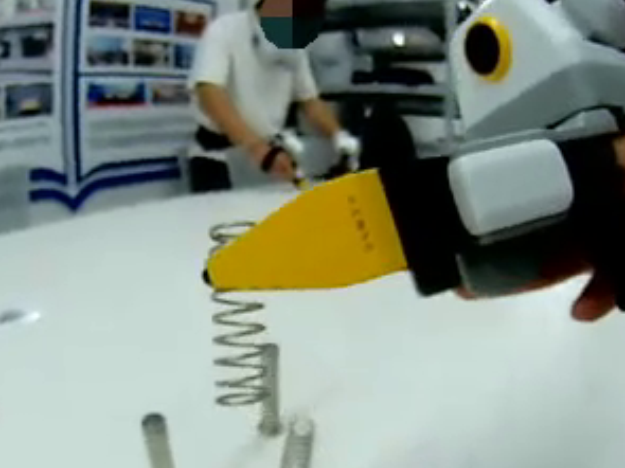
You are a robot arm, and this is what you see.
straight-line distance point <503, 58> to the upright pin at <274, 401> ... 217 millimetres
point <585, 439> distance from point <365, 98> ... 2596 millimetres
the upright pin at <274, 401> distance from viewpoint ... 251 millimetres
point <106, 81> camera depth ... 2172 millimetres
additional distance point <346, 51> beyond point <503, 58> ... 2538 millimetres
